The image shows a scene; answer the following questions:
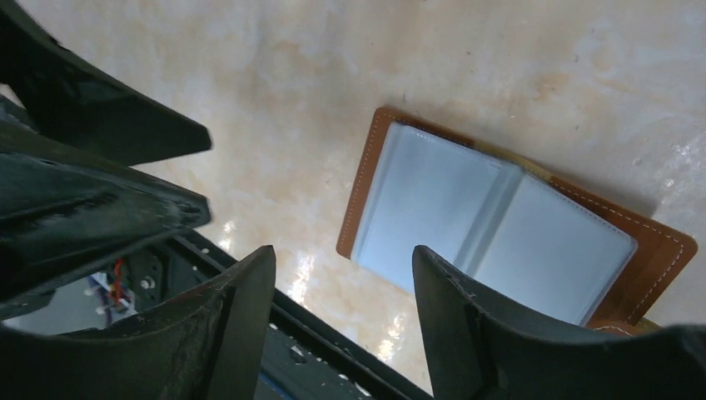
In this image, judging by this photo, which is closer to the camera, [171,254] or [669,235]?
[669,235]

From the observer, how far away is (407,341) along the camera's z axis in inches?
9.75

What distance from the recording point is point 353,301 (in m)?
0.261

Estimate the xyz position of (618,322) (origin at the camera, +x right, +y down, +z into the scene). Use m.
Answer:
(0.134, 0.061, 0.180)

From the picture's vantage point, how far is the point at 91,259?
0.436 ft

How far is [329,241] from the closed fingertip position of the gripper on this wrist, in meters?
0.108

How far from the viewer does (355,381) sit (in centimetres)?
28.3

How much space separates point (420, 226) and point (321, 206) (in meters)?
0.076

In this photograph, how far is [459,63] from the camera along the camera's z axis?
0.605 ft

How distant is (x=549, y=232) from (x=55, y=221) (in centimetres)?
20.3

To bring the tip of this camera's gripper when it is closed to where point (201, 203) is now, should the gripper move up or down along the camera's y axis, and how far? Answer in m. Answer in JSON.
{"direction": "up", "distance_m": 0.020}

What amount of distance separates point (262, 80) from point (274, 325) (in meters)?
0.200

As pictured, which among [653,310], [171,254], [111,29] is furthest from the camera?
[171,254]

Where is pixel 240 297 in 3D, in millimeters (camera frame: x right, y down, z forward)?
(-32, 27, 101)

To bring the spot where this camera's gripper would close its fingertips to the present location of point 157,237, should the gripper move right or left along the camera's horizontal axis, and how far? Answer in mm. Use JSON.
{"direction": "left", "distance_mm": 74}

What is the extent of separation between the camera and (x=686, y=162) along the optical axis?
152mm

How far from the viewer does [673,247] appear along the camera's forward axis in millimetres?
162

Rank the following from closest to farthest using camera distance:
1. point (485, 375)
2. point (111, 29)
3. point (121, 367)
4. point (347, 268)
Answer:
point (121, 367)
point (485, 375)
point (347, 268)
point (111, 29)

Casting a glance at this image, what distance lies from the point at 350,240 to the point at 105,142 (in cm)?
15.0

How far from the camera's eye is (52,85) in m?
0.165

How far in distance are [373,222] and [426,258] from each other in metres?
0.093

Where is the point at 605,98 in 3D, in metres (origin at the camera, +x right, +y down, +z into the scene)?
(0.113, -0.046, 0.159)

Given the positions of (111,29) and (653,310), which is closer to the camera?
(653,310)

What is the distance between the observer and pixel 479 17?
17.4 centimetres

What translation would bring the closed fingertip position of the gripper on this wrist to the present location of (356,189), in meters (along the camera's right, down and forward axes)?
(0.006, -0.029, 0.081)

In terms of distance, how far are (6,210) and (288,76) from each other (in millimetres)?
162

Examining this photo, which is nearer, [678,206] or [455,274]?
[455,274]
